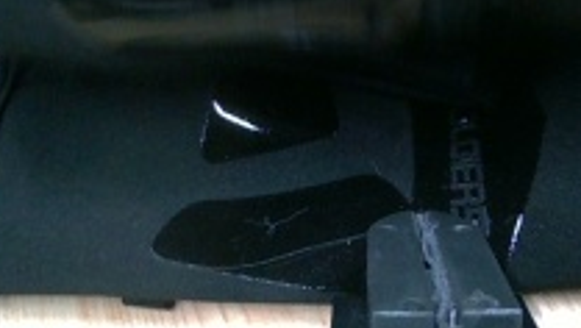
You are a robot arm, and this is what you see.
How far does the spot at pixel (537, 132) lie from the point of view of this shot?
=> 0.120 m
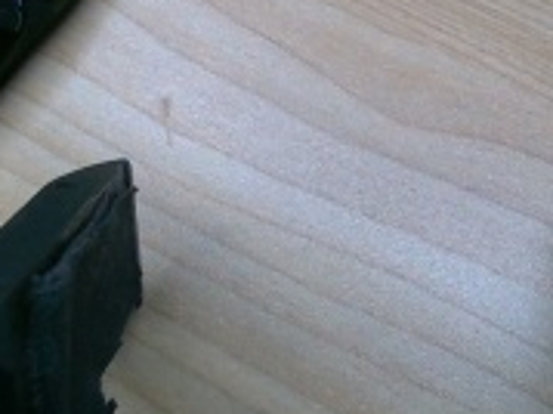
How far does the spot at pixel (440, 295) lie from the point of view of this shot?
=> 0.104 m
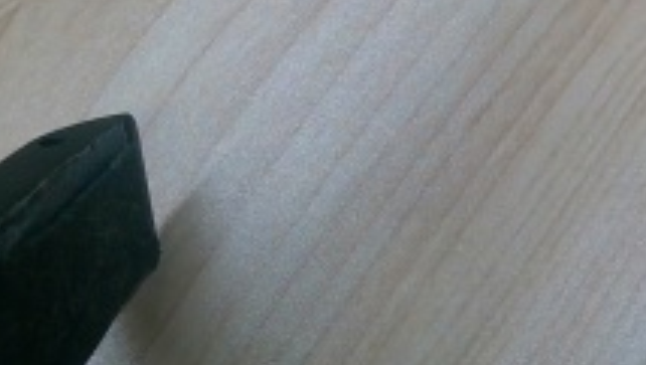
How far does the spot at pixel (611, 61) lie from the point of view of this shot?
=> 0.101 m
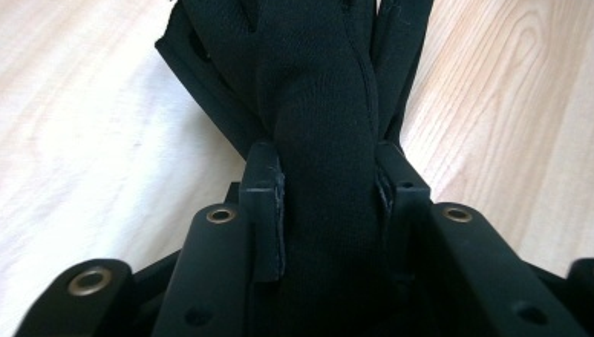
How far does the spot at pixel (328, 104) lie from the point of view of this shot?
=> 0.090 m
